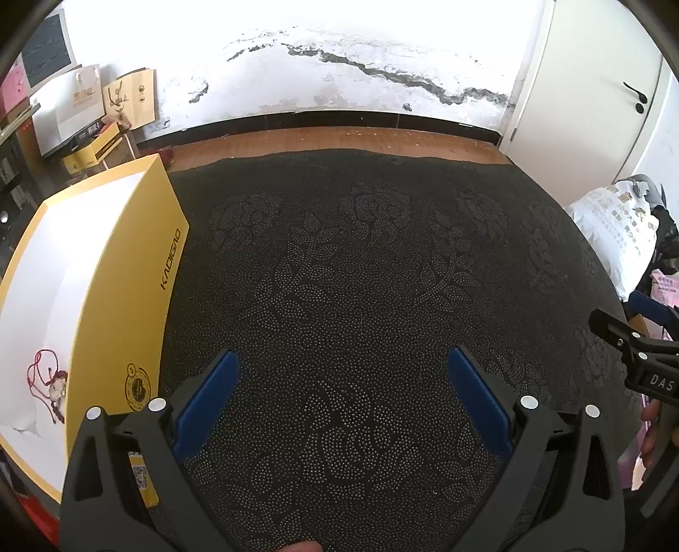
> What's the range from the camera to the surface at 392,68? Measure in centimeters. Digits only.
108.5
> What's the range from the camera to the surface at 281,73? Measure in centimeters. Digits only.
104.4
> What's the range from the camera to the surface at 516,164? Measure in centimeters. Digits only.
134.7
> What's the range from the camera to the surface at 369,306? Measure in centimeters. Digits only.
23.3
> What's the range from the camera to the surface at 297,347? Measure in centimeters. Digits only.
20.8
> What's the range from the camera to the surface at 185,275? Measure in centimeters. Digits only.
23.9
